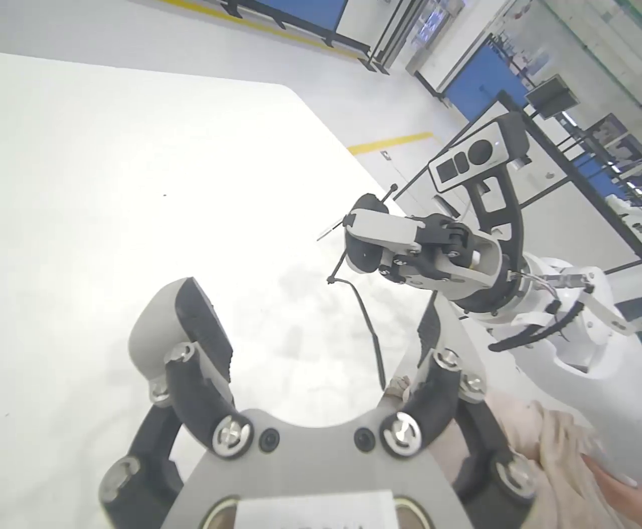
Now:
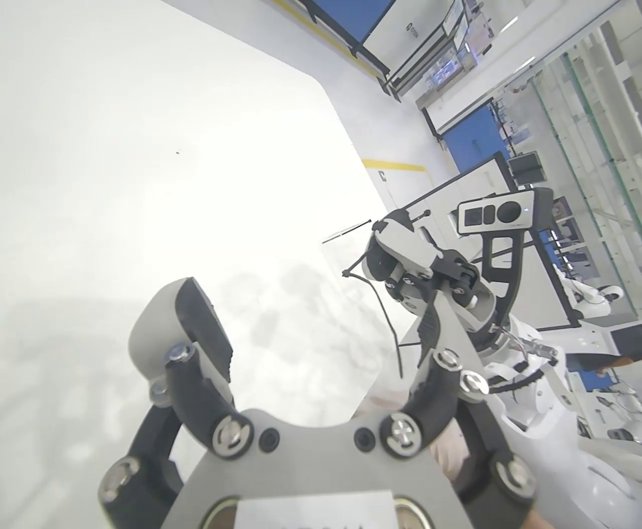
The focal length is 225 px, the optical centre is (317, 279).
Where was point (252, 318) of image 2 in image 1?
[260, 323]
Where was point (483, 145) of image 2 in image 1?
[492, 88]
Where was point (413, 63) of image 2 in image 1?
[393, 31]
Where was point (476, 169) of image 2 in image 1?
[480, 117]
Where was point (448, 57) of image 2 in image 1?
[430, 9]
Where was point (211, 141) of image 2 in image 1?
[195, 175]
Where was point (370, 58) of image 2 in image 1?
[347, 42]
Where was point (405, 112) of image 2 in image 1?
[396, 83]
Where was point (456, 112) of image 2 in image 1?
[452, 64]
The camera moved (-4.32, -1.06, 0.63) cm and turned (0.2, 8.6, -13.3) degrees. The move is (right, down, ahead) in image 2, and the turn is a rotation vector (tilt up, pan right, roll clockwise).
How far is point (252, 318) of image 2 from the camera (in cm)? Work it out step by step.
Same point in image 1: (260, 323)
Lens distortion: small
Corrected for the turn = (260, 323) rotated by (-0.2, -8.6, 13.3) degrees = (213, 307)
Shift in x = 213 − 252 = -39 px
Pixels from centre = 213 − 317 = -104 px
Depth = (focal length × move right − pixels from centre × move ahead) ÷ shift = (225 × (-4.32) − (-104) × 0.63) ÷ (-39) = (-972 − (-65.52)) ÷ (-39) = -906.48 ÷ (-39) = 23.2 cm
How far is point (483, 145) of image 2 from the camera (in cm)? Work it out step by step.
Same point in image 1: (492, 88)
Lens distortion: small
Corrected for the turn = (492, 88) rotated by (-0.2, -8.6, 13.3) degrees = (476, 146)
Shift in x = 476 − 483 = -7 px, too small to triangulate
Depth by eye ≈ 331.8 cm
